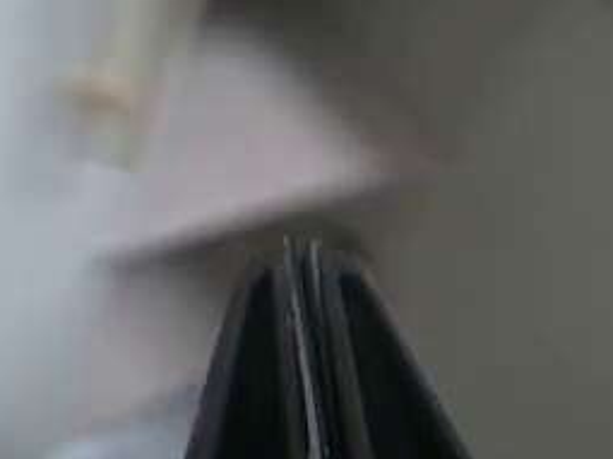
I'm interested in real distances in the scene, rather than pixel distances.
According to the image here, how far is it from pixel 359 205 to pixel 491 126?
18.1cm

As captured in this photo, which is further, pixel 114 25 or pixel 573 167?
pixel 573 167

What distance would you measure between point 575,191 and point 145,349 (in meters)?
0.49

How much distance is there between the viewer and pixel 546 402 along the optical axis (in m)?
0.81

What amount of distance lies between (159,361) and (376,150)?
36.1 centimetres

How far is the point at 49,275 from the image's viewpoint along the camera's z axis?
505 millimetres

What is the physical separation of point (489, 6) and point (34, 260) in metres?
0.45

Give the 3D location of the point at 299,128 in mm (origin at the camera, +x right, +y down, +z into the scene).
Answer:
(-8, -89, 726)

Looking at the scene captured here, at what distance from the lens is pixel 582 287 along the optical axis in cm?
74.1

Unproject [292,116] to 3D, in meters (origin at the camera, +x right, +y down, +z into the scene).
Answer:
(-0.014, -0.101, 0.734)

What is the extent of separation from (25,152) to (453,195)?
1.603 feet

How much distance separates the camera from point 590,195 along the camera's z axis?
71.0cm

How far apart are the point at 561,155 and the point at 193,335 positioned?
0.46 meters

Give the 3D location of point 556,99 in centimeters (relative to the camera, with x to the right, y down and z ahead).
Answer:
(21.0, -10.8, 69.7)

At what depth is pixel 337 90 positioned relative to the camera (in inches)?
30.95

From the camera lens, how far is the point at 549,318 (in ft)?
2.54

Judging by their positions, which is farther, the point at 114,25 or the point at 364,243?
the point at 364,243

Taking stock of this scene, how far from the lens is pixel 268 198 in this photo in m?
0.65

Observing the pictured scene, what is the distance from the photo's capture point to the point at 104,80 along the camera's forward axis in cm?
38.9

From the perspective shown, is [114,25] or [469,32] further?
[469,32]

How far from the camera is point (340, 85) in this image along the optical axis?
793mm
